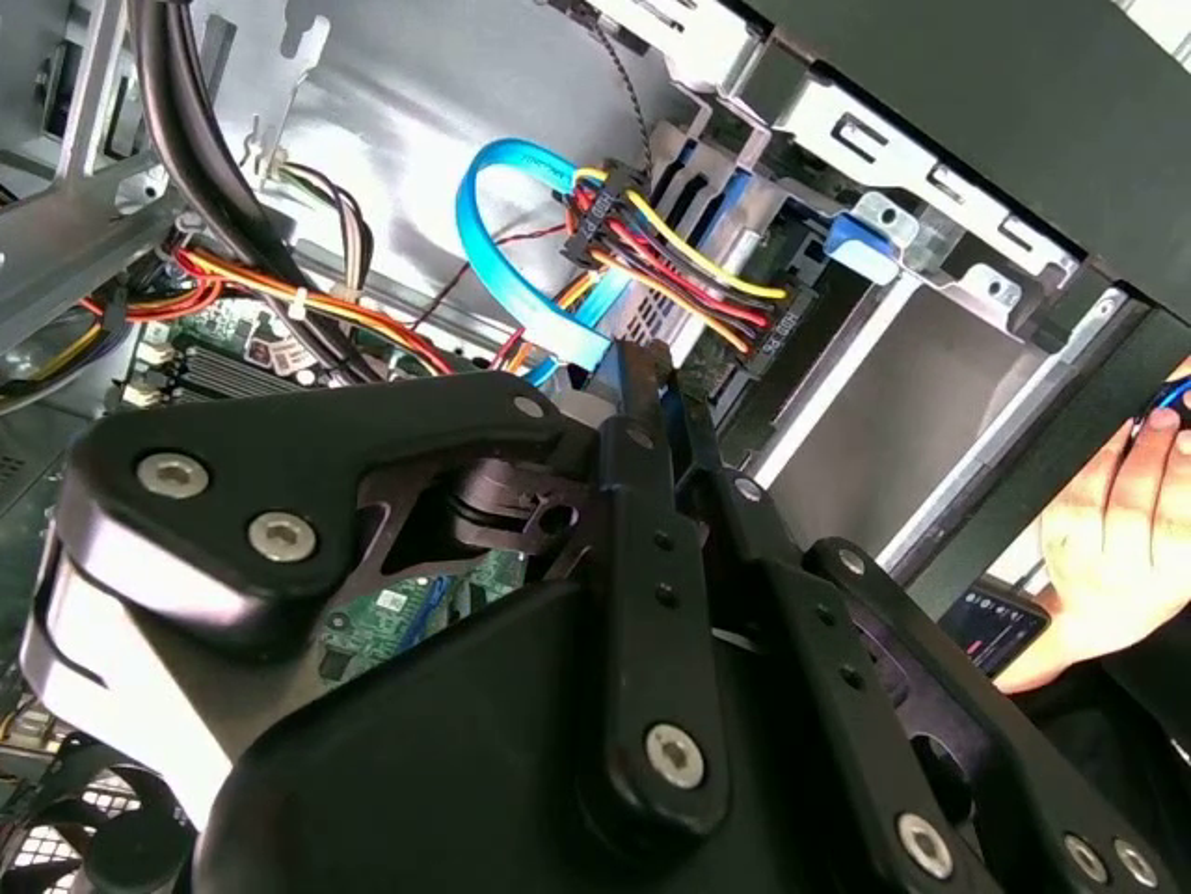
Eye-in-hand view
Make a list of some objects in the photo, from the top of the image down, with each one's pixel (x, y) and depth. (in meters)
1. black cable bundle: [179, 116], 0.165 m
2. multicolored power wire bundle: [211, 270], 0.215 m
3. green circuit board: [227, 325], 0.300 m
4. black smartphone: [994, 624], 0.469 m
5. blue flat SATA cable: [415, 630], 0.378 m
6. green circuit board: [367, 632], 0.391 m
7. black cooling fan: [99, 822], 0.318 m

